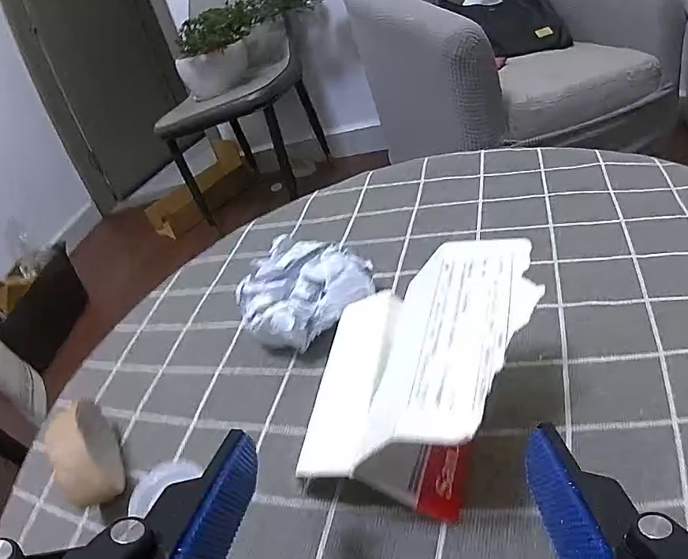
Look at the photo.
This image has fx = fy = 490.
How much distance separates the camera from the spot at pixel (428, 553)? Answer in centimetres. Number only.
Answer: 13.5
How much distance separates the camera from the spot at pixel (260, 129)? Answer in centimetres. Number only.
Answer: 173.6
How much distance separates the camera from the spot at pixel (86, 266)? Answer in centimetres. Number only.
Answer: 182.4
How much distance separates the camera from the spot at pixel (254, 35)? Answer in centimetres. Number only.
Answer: 132.2
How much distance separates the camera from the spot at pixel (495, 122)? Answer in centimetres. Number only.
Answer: 78.9
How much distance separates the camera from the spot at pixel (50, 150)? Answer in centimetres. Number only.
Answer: 195.2
